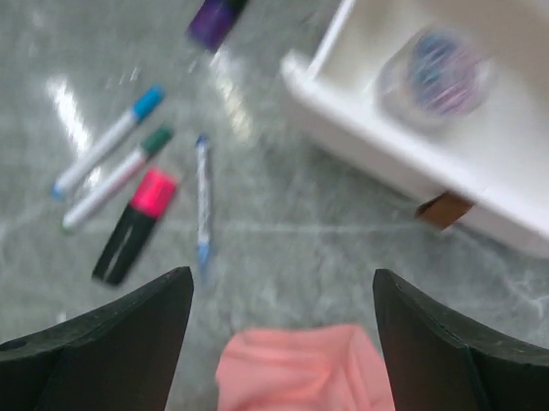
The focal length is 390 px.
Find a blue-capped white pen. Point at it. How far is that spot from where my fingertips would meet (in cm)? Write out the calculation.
Where the fingertips would meet: at (280, 276), depth ≈ 14.9 cm
Blue-capped white pen: at (152, 98), depth ≈ 32.7 cm
Ahead = object depth - fingertip depth = 32.7 - 14.9 = 17.8 cm
Right of the fingertips ≈ -11.5 cm
Down from the fingertips ≈ -12.9 cm
Straight-line distance = √(ahead² + right² + down²) = √(17.8² + (-11.5)² + (-12.9)²) = 24.8 cm
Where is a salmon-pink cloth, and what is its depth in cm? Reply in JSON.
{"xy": [305, 395], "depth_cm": 34.9}
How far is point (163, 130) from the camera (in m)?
0.33
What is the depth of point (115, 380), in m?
0.09
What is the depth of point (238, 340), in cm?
34.7
